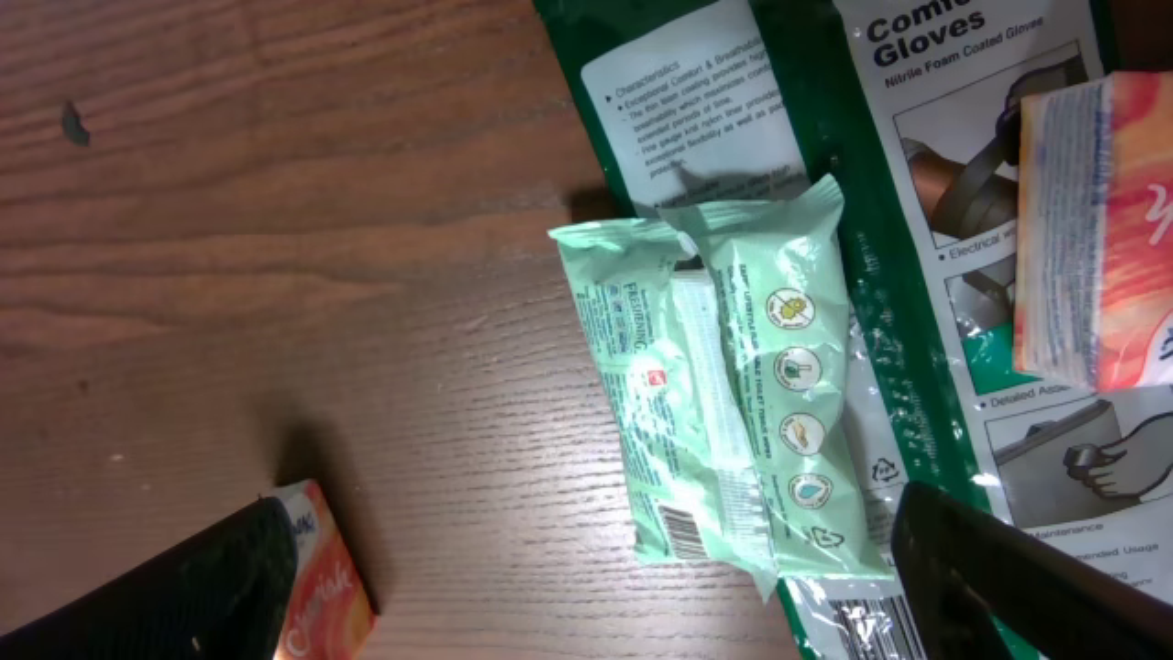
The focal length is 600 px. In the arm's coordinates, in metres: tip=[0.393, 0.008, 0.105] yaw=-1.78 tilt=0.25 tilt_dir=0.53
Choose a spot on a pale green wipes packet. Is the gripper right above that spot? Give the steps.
Pale green wipes packet: pixel (728, 389)
Spot straight below the gripper: (632, 374)
Error right in the image ≈ 0.028 m
Error up in the image ≈ -0.002 m
Image right, in the arm's axes = (cos(yaw), sin(yaw)) = (cos(-1.78), sin(-1.78)) = (-0.208, -0.978)
Image up, in the arm's axes = (-sin(yaw), cos(yaw)) = (0.978, -0.208)
Move = error right × image right + error up × image up = 0.028 × (-0.208, -0.978) + (-0.002) × (0.978, -0.208) = (-0.008, -0.027) m
Target = tip + move = (0.393, 0.008) + (-0.008, -0.027) = (0.385, -0.019) m
Distance to move = √((-0.008)² + (-0.027)²) = 0.028 m
Lined up (within 0.02 m)? 0.028 ≥ 0.02, so no
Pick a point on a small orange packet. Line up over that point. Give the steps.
Small orange packet: pixel (316, 591)
Spot straight below the gripper: (632, 374)
Error right in the image ≈ -0.119 m
Error up in the image ≈ -0.097 m
Image right, in the arm's axes = (cos(yaw), sin(yaw)) = (cos(-1.78), sin(-1.78)) = (-0.208, -0.978)
Image up, in the arm's axes = (-sin(yaw), cos(yaw)) = (0.978, -0.208)
Move = error right × image right + error up × image up = -0.119 × (-0.208, -0.978) + (-0.097) × (0.978, -0.208) = (-0.070, 0.137) m
Target = tip + move = (0.393, 0.008) + (-0.070, 0.137) = (0.323, 0.145) m
Distance to move = √((-0.070)² + 0.137²) = 0.154 m
Already lined up (within 0.02 m)? 0.154 ≥ 0.02, so no
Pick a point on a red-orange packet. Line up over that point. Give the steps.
Red-orange packet: pixel (1095, 233)
Spot straight below the gripper: (632, 374)
Error right in the image ≈ 0.108 m
Error up in the image ≈ 0.045 m
Image right, in the arm's axes = (cos(yaw), sin(yaw)) = (cos(-1.78), sin(-1.78)) = (-0.208, -0.978)
Image up, in the arm's axes = (-sin(yaw), cos(yaw)) = (0.978, -0.208)
Move = error right × image right + error up × image up = 0.108 × (-0.208, -0.978) + 0.045 × (0.978, -0.208) = (0.022, -0.115) m
Target = tip + move = (0.393, 0.008) + (0.022, -0.115) = (0.415, -0.107) m
Distance to move = √(0.022² + (-0.115)²) = 0.117 m
Already lined up (within 0.02 m)? 0.117 ≥ 0.02, so no
